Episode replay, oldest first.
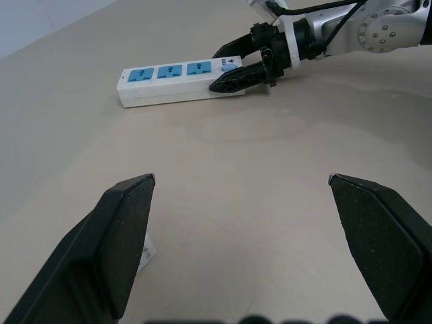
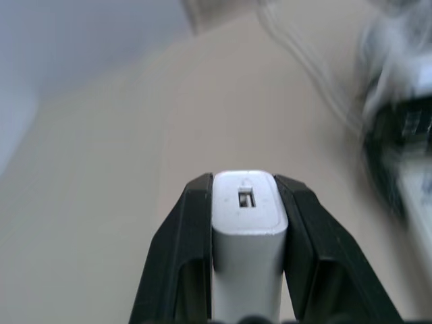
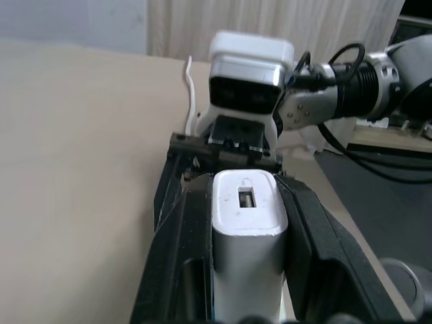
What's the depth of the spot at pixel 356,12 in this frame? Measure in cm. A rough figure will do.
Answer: About 129 cm.
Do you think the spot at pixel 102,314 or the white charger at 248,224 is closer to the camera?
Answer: The white charger at 248,224.
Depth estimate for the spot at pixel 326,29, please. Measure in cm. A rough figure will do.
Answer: About 131 cm.
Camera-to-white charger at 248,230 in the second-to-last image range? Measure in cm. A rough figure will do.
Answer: About 7 cm.
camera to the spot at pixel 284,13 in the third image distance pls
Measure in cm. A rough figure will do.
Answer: About 124 cm.
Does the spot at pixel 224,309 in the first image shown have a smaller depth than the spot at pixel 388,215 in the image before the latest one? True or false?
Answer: True.
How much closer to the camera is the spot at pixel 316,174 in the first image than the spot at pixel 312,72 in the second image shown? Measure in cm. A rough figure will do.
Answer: 15 cm.
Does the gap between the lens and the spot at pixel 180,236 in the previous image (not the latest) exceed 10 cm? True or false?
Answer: False.
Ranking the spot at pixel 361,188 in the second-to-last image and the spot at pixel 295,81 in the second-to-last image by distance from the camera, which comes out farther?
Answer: The spot at pixel 295,81 in the second-to-last image.
